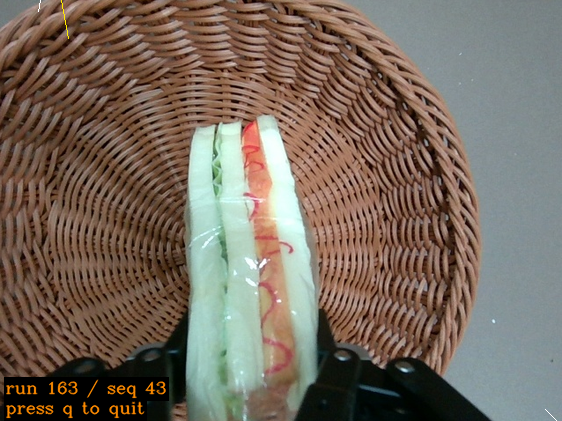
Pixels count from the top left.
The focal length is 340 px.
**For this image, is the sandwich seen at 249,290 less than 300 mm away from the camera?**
Yep.

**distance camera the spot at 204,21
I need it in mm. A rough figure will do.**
178

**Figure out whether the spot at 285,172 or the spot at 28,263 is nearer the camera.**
spot at 285,172

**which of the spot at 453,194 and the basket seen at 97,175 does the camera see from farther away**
basket seen at 97,175

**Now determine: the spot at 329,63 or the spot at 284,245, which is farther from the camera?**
spot at 329,63

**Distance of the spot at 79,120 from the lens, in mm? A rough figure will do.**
203

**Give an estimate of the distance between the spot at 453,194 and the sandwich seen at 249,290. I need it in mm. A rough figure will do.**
122

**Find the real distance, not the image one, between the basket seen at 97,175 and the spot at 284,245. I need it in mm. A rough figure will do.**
139

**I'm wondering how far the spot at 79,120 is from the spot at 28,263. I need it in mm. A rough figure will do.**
92

